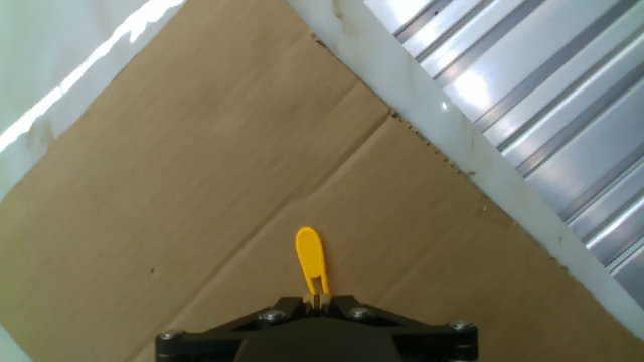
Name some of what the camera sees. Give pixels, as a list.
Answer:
- ring (311, 258)

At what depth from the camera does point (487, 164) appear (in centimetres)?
29.4

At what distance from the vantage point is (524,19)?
296 mm

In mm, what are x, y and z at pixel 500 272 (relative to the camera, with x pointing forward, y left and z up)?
(287, -111, -60)

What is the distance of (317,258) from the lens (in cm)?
29.2

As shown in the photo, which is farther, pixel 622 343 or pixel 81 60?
pixel 81 60

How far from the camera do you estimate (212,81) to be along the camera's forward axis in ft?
0.983

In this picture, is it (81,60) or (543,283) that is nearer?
(543,283)

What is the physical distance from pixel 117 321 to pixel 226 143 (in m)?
0.139

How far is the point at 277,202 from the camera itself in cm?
29.6

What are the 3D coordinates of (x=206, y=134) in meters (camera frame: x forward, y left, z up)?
(0.300, 0.078, 0.028)

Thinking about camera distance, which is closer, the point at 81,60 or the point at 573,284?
the point at 573,284

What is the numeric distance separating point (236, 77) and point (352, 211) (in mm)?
116

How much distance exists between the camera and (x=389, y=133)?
0.961ft

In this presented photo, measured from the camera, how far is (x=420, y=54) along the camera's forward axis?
11.79 inches

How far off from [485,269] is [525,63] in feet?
0.444

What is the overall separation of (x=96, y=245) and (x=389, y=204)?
0.197 metres

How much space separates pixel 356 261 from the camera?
0.960 feet
